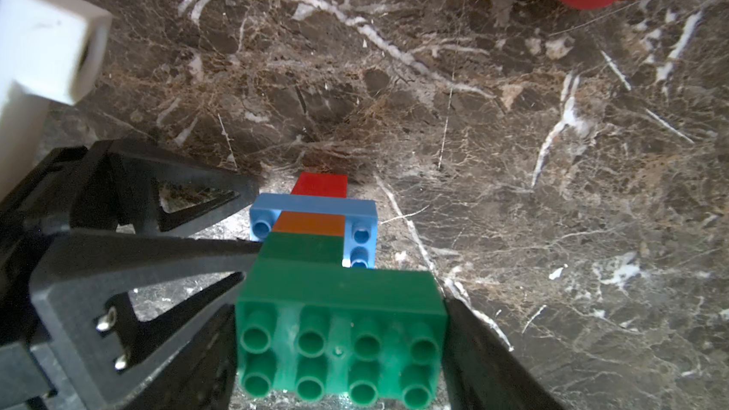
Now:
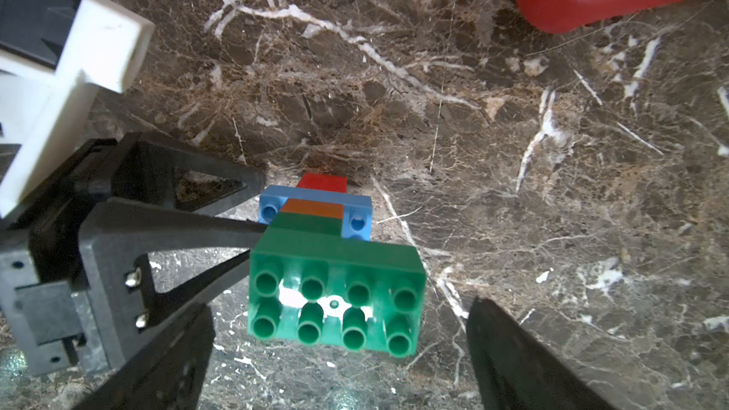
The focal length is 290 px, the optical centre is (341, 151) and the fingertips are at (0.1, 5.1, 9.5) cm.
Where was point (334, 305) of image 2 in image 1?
[338, 353]
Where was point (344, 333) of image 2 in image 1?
[352, 387]
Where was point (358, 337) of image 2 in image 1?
[369, 392]
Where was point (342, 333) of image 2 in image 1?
[349, 384]
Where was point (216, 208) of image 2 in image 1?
[206, 220]
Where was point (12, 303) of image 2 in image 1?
out of view
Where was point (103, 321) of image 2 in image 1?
[74, 370]
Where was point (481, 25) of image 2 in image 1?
[499, 0]
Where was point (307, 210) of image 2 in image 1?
[303, 227]
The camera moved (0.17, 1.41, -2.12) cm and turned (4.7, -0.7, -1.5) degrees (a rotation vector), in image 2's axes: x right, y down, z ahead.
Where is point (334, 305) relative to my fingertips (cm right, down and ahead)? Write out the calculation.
Match in image 1: (338, 353)
Lens distortion: small
Without the rotation = (338, 353) rotated by (-4.7, 0.7, 1.5) degrees = (336, 390)
Shift in y = 390 - 305 = 85 px
Pixels from centre = 390 - 151 = 239 px
Depth = (focal length * move down - pixels from centre * move ahead) / shift = (290 * 1.41 - 239 * (-2.12)) / 85 = (408.9 - (-506.68)) / 85 = 915.58 / 85 = 10.8 cm
Right of the camera ≈ -0.3 cm
Down from the camera ≈ 5.4 cm
From the fingertips = (right, down, depth) - fingertips = (-0.3, 5.4, 10.8) - (0.1, 5.1, 9.5) = (-0.4, 0.3, 1.3) cm
Would the fingertips close on that exact spot? maybe
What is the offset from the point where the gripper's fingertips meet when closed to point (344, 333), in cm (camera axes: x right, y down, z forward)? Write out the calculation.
Match in image 1: (352, 387)
Lens distortion: small
Without the rotation = (352, 387) rotated by (-4.7, 0.7, 1.5) degrees = (350, 430)
Shift in y = 430 - 333 = 97 px
Pixels from centre = 430 - 151 = 279 px
Depth = (focal length * move down - pixels from centre * move ahead) / shift = (290 * 1.41 - 279 * (-2.12)) / 97 = (408.9 - (-591.48)) / 97 = 1000.38 / 97 = 10.3 cm
Right of the camera ≈ 0.1 cm
Down from the camera ≈ 6.0 cm
From the fingertips = (right, down, depth) - fingertips = (0.1, 6.0, 10.3) - (0.1, 5.1, 9.5) = (0.0, 0.9, 0.8) cm
Would the fingertips close on that exact spot? maybe
